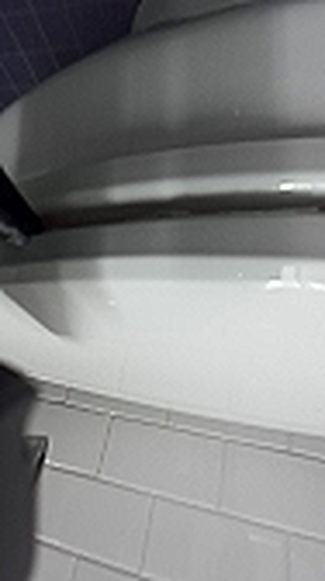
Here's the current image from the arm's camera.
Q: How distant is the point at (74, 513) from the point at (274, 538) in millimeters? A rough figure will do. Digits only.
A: 255
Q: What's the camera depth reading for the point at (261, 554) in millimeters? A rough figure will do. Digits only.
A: 363
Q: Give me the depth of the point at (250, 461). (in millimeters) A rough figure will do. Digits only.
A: 410
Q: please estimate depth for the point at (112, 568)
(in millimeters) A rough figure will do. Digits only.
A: 377
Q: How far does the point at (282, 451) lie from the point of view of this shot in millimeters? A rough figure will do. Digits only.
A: 411
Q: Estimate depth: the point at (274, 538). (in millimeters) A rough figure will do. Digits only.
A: 369
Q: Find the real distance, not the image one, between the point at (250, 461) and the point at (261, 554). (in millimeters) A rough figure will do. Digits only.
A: 97
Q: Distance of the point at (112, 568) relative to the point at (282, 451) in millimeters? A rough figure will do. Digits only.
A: 257
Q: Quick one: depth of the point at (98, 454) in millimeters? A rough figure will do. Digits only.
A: 441
